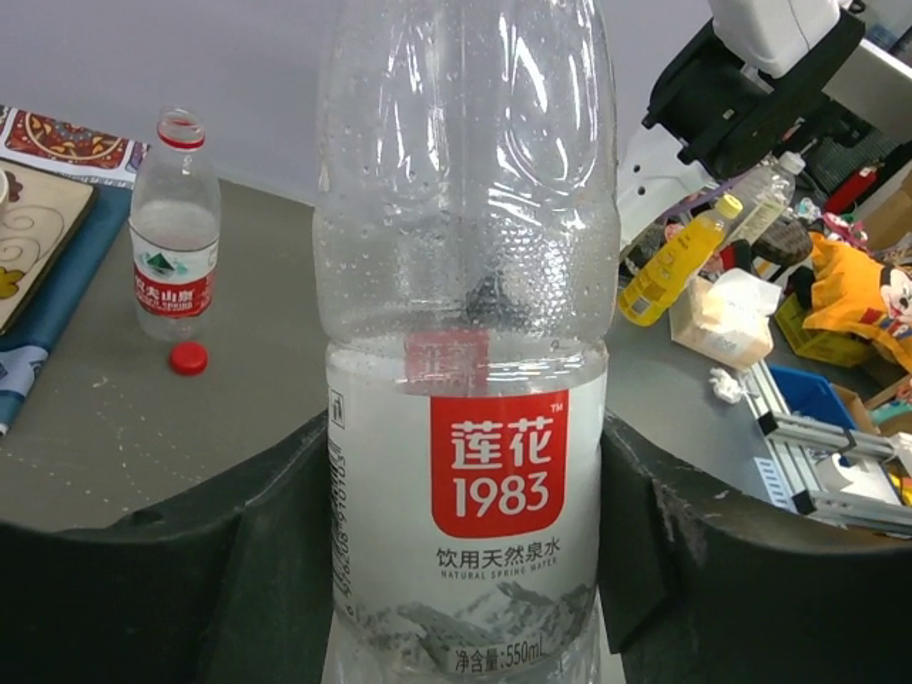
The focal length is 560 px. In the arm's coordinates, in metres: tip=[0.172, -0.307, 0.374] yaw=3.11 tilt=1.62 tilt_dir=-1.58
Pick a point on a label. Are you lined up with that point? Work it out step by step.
Label: at (496, 463)
Spot straight below the gripper: (466, 414)
Offset right in the image ≈ -0.008 m (as if seen from straight overhead; perspective puts the point's pixel right of the landing spot)
Offset up in the image ≈ -0.037 m
Image right, in the arm's axes = (cos(yaw), sin(yaw)) = (cos(3.11), sin(3.11)) = (-1.000, 0.032)
Image up, in the arm's axes = (-sin(yaw), cos(yaw)) = (-0.032, -1.000)
Move = offset right × image right + offset up × image up = -0.008 × (-1.000, 0.032) + (-0.037) × (-0.032, -1.000) = (0.009, 0.037) m
Target = tip + move = (0.172, -0.307) + (0.009, 0.037) = (0.181, -0.270) m
Distance to move = √(0.009² + 0.037²) = 0.038 m
Lined up (within 0.02 m)? 0.038 ≥ 0.02, so no
